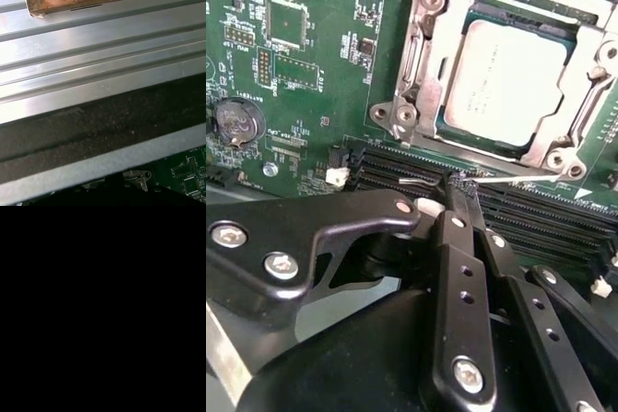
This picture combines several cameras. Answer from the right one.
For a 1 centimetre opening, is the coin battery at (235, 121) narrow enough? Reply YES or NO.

NO

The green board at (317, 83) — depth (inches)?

6.4 inches

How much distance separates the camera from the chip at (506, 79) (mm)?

143 millimetres

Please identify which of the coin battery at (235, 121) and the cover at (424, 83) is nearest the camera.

the cover

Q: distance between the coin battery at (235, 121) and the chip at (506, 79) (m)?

0.126 metres

